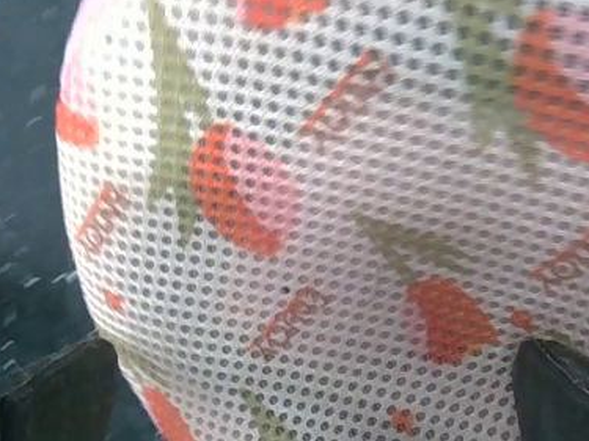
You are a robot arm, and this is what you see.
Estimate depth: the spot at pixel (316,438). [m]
~0.153 m

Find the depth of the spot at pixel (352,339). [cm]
~14.5 cm

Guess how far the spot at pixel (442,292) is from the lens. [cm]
~13.9 cm

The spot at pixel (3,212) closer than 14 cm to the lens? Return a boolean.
false

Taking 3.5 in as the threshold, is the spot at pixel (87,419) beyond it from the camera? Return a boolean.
true

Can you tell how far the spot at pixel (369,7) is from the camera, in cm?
~12.9 cm

